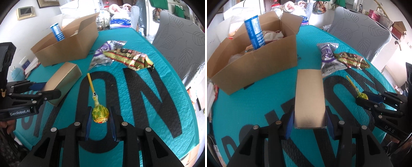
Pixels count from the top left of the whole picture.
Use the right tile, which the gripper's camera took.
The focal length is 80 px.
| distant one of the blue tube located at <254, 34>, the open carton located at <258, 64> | The open carton. |
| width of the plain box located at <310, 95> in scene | 4 centimetres. |
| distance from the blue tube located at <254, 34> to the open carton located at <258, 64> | 6 centimetres. |
